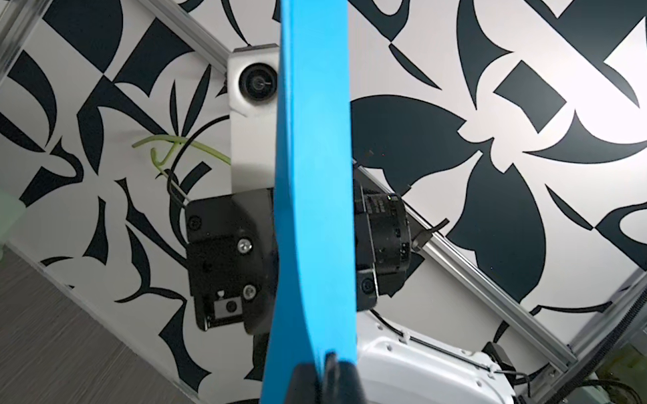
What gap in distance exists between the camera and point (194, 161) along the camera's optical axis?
0.751 m

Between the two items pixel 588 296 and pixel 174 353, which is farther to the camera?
pixel 174 353

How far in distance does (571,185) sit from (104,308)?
0.823 meters

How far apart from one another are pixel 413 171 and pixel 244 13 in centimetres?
36.0

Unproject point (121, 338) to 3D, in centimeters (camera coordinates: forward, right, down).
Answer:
(78.6, -34.2, 21.1)

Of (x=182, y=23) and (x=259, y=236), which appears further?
(x=182, y=23)

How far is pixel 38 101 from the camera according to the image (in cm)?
73.9

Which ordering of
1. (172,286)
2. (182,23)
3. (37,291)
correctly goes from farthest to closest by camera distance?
(172,286)
(37,291)
(182,23)

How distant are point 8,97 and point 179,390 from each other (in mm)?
552

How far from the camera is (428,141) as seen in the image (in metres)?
0.714

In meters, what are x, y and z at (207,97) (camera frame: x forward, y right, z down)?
(0.719, -0.191, -0.165)

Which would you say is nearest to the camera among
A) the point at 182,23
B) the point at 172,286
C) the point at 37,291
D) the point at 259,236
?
the point at 259,236

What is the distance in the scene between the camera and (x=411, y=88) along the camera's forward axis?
693mm

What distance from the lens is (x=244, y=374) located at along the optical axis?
0.857m

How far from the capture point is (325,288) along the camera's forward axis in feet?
0.290

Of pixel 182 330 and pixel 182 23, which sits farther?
pixel 182 330

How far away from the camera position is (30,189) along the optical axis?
0.783 metres

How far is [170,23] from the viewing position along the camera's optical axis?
0.671m

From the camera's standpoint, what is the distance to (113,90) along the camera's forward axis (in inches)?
28.60

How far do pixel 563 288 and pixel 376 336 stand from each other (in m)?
0.536

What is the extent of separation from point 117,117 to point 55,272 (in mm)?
300

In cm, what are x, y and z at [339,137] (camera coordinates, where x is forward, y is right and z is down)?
(8.7, 0.3, -1.2)

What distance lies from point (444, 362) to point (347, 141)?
0.338 m
